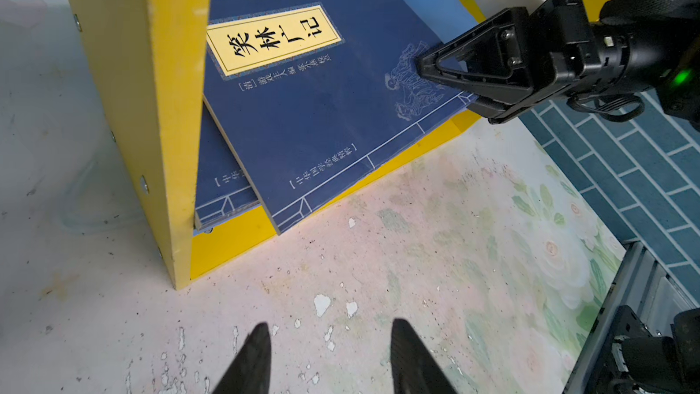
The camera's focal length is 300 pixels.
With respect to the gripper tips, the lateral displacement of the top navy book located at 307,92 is 12 millimetres left.
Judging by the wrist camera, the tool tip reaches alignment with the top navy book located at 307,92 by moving up.
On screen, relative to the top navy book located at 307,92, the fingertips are lower.
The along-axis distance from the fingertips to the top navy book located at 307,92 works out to 131 millimetres.
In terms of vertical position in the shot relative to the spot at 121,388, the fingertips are further up.
